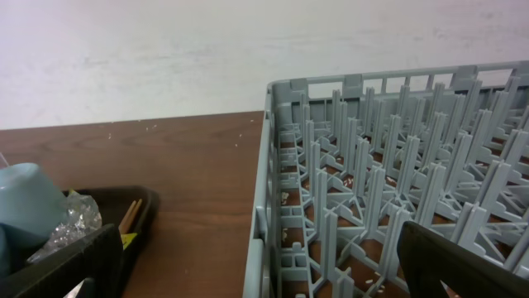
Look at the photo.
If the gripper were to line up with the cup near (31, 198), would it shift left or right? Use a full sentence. Relative to my fingers, the cup near (31, 198) is on my left.
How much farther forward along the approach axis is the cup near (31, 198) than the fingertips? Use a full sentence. Only counting the approach direction, the cup near (31, 198) is forward of the fingertip plane by 173 mm.
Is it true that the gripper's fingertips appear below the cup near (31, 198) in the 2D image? Yes.
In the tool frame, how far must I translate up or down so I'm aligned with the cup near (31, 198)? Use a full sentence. In the tool frame, the vertical correction needed to align with the cup near (31, 198) is 103 mm down.
